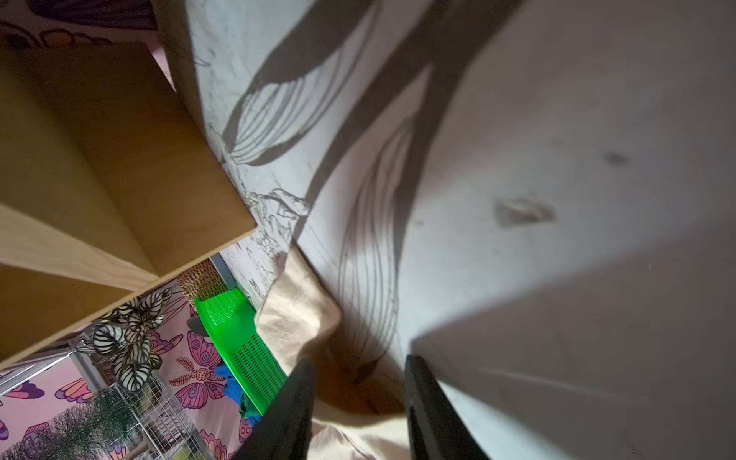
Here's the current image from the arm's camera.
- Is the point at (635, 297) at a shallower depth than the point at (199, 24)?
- yep
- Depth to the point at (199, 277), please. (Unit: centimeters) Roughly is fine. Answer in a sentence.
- It's 74 cm away.
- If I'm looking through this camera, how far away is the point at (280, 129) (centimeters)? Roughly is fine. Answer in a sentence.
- It's roughly 9 cm from the lens.
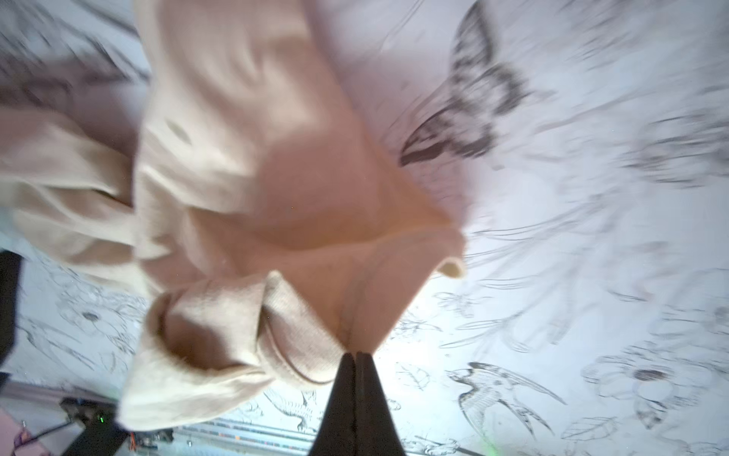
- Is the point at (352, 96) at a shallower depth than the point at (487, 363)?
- yep
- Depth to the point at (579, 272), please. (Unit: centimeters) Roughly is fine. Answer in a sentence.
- It's 20 cm away.
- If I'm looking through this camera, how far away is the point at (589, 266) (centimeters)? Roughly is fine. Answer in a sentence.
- It's roughly 19 cm from the lens.
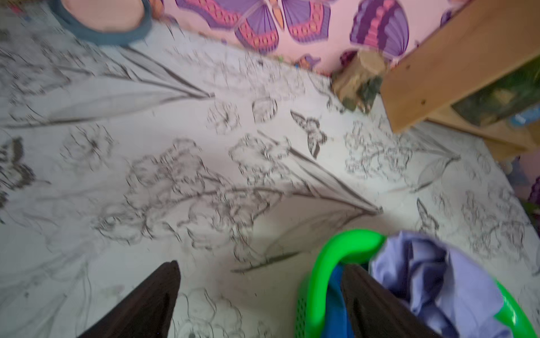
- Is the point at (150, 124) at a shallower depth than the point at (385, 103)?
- yep
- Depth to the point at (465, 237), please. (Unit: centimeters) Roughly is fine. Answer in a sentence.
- It's 38 cm away.
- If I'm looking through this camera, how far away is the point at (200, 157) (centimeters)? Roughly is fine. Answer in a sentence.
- It's roughly 26 cm from the lens.
